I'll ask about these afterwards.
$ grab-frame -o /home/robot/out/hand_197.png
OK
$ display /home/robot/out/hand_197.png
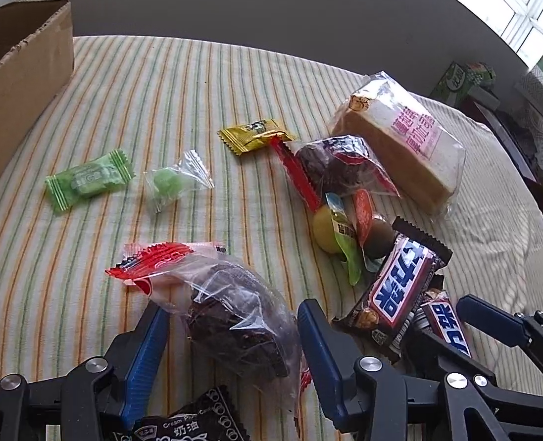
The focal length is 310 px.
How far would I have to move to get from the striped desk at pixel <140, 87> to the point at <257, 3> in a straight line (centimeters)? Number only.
53.2
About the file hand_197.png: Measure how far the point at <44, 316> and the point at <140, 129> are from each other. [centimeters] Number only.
12.3
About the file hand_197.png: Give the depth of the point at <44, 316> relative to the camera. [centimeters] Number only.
9.5
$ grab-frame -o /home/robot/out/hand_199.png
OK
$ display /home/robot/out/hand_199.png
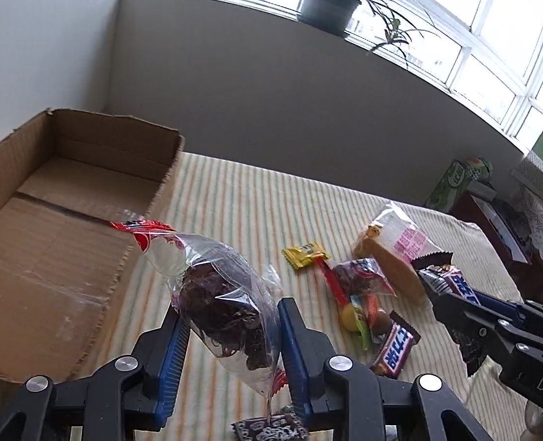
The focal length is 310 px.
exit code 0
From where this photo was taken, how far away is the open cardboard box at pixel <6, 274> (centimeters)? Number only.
16.4
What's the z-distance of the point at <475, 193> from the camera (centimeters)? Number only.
87.5
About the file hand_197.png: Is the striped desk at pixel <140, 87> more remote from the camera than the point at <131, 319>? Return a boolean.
true
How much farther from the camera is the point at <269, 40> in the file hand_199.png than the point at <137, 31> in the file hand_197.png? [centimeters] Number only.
8.6
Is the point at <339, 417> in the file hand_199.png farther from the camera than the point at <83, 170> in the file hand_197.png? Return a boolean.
false
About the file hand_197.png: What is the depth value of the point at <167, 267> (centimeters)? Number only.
8.9
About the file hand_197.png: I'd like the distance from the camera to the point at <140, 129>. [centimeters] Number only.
16.9
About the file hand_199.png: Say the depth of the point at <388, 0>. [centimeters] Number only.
116.3
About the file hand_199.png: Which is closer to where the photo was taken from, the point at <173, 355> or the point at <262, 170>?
point at <173, 355>
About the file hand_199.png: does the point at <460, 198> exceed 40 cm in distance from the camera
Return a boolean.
true
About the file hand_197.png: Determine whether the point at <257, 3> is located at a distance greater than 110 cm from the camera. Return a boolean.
false
